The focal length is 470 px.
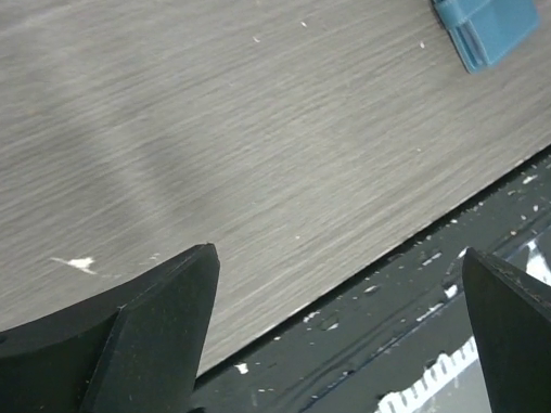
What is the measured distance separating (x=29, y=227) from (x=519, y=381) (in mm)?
253

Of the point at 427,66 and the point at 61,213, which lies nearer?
the point at 61,213

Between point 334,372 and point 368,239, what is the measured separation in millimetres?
101

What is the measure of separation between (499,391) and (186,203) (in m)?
0.22

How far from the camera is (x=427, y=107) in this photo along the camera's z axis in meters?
0.34

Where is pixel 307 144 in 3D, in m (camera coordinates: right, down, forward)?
(0.022, -0.042, 0.315)

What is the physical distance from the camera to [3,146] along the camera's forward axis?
26.1 centimetres

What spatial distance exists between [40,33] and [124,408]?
9.00 inches

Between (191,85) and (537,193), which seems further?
(537,193)

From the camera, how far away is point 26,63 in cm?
25.9

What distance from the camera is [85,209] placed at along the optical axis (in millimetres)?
278

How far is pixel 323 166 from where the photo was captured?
1.052 ft

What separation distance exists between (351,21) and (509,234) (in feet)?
0.75

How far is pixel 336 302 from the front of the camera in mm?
339

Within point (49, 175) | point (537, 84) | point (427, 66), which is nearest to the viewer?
point (49, 175)

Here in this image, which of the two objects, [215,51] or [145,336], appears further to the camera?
[215,51]

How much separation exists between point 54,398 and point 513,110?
395 millimetres

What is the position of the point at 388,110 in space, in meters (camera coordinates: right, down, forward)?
(0.083, -0.070, 0.332)

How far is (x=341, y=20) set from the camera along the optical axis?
311 mm

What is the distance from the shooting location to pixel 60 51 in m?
0.26

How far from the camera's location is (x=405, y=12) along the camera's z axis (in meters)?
0.33

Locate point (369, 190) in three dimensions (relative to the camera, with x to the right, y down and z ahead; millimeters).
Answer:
(69, -12, 336)

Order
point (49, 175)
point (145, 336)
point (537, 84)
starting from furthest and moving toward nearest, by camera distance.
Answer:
1. point (537, 84)
2. point (49, 175)
3. point (145, 336)
